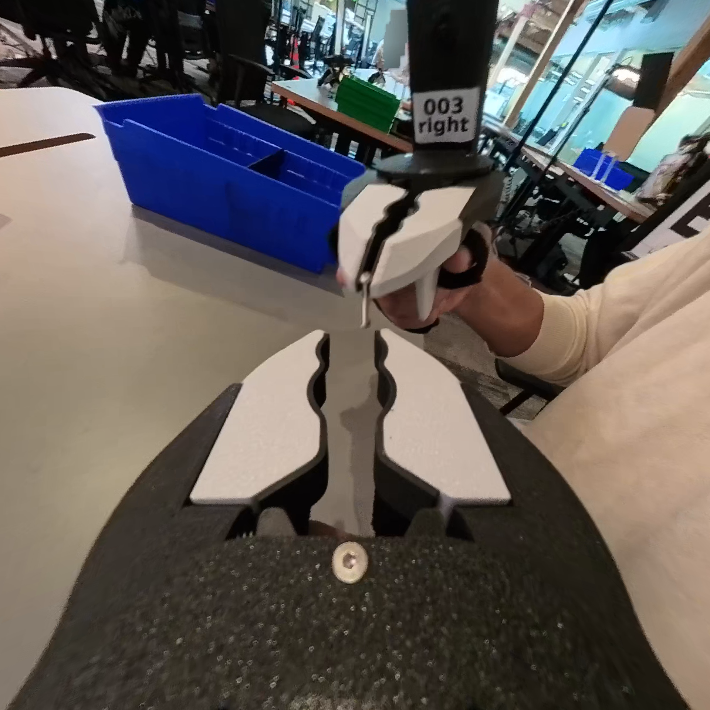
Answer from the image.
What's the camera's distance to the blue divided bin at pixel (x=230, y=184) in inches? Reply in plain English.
Maybe 13.7 in.
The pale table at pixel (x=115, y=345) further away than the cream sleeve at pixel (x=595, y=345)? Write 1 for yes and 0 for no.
0
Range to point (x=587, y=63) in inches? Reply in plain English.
Approximately 183.4 in.
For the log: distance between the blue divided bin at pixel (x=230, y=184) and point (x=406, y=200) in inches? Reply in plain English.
Estimated: 10.9 in.
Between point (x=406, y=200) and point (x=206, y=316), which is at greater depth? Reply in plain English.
Point (x=206, y=316) sits farther back.
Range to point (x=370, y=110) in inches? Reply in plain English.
Looks like 54.9 in.
